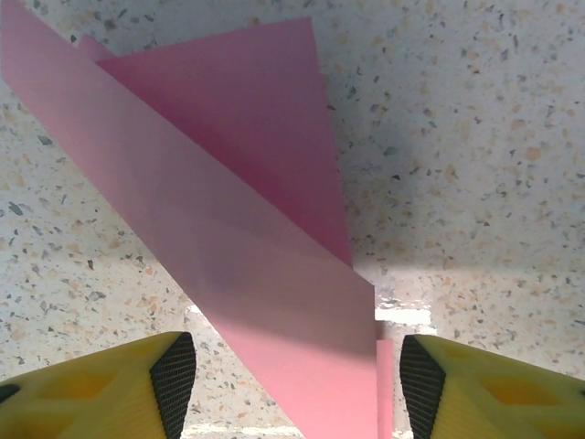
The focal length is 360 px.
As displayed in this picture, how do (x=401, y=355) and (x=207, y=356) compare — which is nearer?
(x=401, y=355)

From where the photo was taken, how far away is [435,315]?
0.399 ft

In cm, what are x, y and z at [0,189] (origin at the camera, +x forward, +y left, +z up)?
(11.5, 9.5, 1.0)

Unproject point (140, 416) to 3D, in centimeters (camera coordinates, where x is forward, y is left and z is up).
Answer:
(6.3, 2.7, -3.5)

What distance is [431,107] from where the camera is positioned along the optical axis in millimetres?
102

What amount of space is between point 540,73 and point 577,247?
0.056 m

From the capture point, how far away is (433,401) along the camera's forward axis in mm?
72

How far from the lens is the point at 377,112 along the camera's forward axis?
0.339 feet

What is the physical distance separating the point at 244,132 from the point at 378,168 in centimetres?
4.2

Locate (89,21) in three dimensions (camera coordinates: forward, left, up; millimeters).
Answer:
(99, 57, 56)

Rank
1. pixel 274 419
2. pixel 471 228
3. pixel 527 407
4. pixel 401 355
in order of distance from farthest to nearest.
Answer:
pixel 274 419 → pixel 471 228 → pixel 401 355 → pixel 527 407

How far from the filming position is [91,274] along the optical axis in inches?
4.83

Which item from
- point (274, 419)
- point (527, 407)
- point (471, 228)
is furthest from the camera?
point (274, 419)

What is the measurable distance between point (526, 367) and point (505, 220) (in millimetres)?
55

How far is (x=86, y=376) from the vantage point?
0.226 ft

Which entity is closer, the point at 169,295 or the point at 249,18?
the point at 249,18

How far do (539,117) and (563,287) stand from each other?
2.25 inches

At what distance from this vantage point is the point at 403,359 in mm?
91

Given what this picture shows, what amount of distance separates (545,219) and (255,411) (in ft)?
0.401

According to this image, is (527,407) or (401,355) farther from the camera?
(401,355)

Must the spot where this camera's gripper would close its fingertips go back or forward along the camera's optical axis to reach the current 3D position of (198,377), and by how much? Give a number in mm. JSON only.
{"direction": "forward", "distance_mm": 40}

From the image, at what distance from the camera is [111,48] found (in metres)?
0.101

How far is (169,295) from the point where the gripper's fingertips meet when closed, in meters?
0.054

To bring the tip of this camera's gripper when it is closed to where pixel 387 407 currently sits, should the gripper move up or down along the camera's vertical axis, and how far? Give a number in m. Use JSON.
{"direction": "down", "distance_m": 0.037}

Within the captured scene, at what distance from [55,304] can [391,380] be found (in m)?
0.125

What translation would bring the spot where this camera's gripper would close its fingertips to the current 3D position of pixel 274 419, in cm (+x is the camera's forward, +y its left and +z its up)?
(4.5, 0.8, -4.4)

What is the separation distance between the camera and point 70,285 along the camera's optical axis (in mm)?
124
